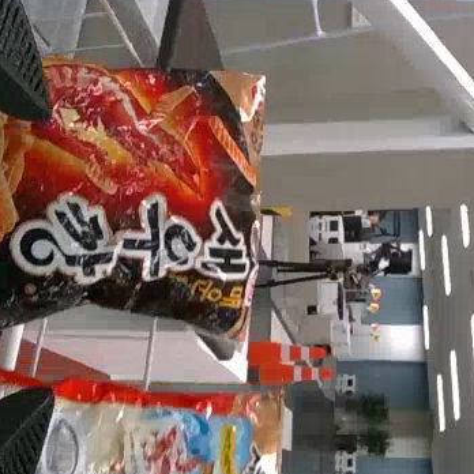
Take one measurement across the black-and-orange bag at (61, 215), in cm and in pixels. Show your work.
True span: about 11.8 cm
Opposite edges: (58, 311), (68, 63)
Span in pixels = sqrt((68 - 58)^2 + (311 - 63)^2) = 248 px
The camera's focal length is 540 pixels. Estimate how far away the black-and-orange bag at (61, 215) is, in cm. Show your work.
Distance = focal length * true span / span in pixels = 540 * 11.8 / 248 = 25.7 cm
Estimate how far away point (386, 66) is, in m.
1.780
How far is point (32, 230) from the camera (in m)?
0.249
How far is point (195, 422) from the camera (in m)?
0.274
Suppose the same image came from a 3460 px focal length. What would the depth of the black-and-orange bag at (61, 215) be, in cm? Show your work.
Distance = focal length * true span / span in pixels = 3460 * 11.8 / 248 = 164.6 cm
